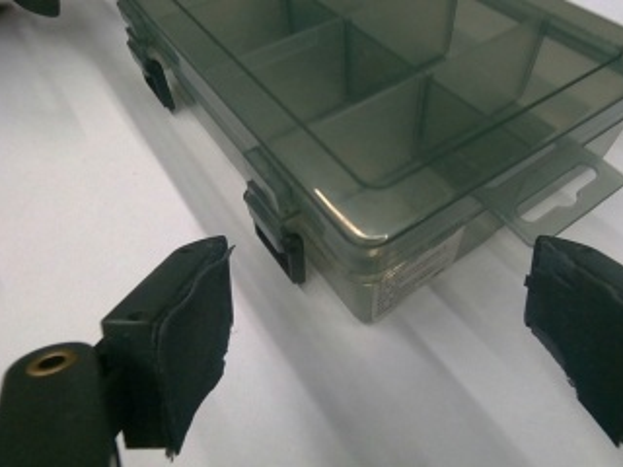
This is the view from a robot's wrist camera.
point [228, 187] further than 10 centimetres from cam
Answer:
yep
Order point [59, 88] and point [191, 86] by distance to the camera: which is closest?
Answer:
point [191, 86]
Is point [452, 121] less than 30 centimetres from the camera?
Answer:
yep
Distance of point [232, 201] from the lens?
Answer:
approx. 17.4 centimetres
Range to point [335, 392]?
Answer:
approx. 12.6 centimetres
what is distance of point [117, 386] to the camera
Answer:
approx. 6.3 centimetres
how far is it point [452, 121] to point [59, 88]
Answer:
approx. 20.5 centimetres
